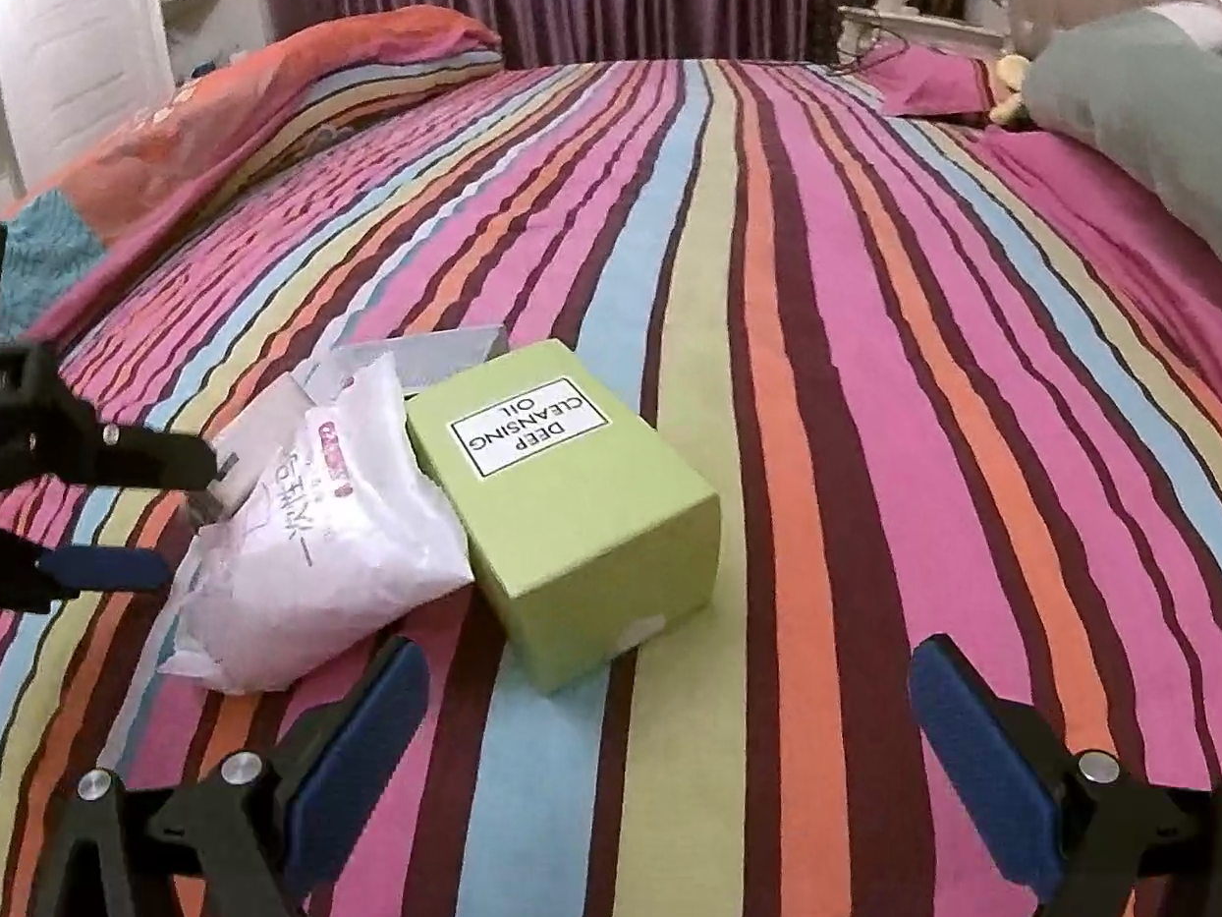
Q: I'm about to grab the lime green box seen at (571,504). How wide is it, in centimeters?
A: ~5.7 centimeters.
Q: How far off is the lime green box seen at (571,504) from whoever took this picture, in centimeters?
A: ~14.0 centimeters.
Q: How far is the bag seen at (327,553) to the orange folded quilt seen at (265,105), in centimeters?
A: ~78.2 centimeters.
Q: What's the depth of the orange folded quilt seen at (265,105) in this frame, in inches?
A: ~21.4 inches.
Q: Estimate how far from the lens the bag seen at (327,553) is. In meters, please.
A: ~0.136 meters.
